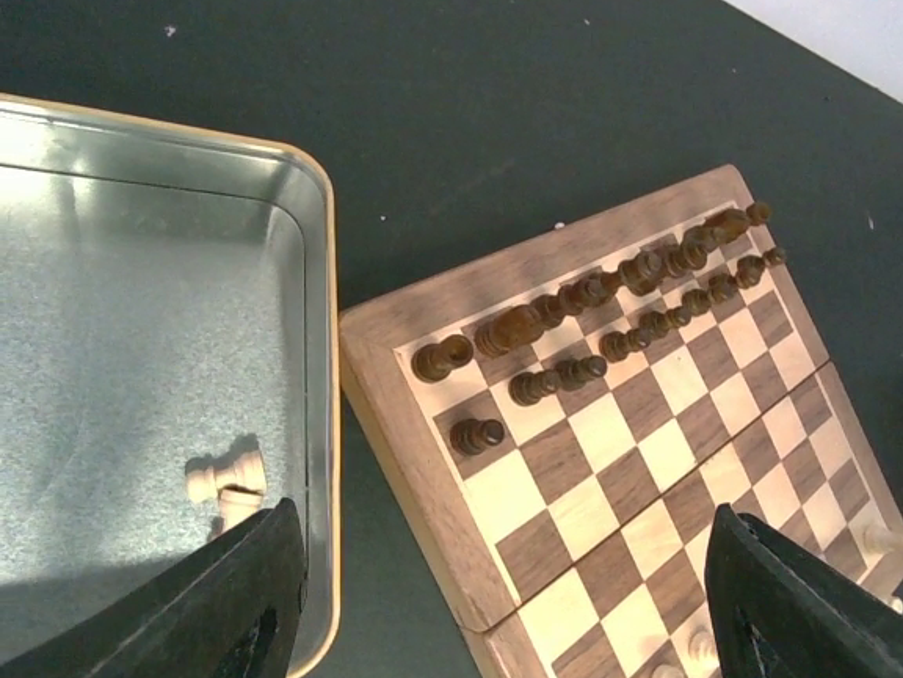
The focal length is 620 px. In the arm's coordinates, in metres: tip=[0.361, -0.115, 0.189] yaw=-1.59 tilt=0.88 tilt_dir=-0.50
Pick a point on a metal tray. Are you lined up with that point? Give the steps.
Metal tray: pixel (168, 336)
Where the gripper would land if it went straight down: (318, 532)
Error right in the picture ≈ -0.054 m
Error up in the picture ≈ 0.072 m
Picture right, in the arm's axes = (cos(yaw), sin(yaw)) = (cos(-1.59), sin(-1.59)) = (-0.019, -1.000)
Picture up, in the arm's axes = (-sin(yaw), cos(yaw)) = (1.000, -0.019)
Move = error right · picture right + error up · picture up = -0.054 · (-0.019, -1.000) + 0.072 · (1.000, -0.019) = (0.073, 0.053) m
Target = tip + move = (0.361, -0.115) + (0.073, 0.053) = (0.434, -0.062) m
Distance to move = √(0.073² + 0.053²) = 0.090 m
Lined up (within 0.02 m)? 0.090 ≥ 0.02, so no
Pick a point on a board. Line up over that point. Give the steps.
Board: pixel (507, 517)
Where the gripper would land if it went straight down: (318, 532)
Error right in the picture ≈ 0.086 m
Error up in the picture ≈ 0.007 m
Picture right, in the arm's axes = (cos(yaw), sin(yaw)) = (cos(-1.59), sin(-1.59)) = (-0.019, -1.000)
Picture up, in the arm's axes = (-sin(yaw), cos(yaw)) = (1.000, -0.019)
Move = error right · picture right + error up · picture up = 0.086 · (-0.019, -1.000) + 0.007 · (1.000, -0.019) = (0.005, -0.086) m
Target = tip + move = (0.361, -0.115) + (0.005, -0.086) = (0.366, -0.201) m
Distance to move = √(0.005² + (-0.086)²) = 0.086 m
Lined up to begin with (within 0.02 m)? 0.086 ≥ 0.02, so no
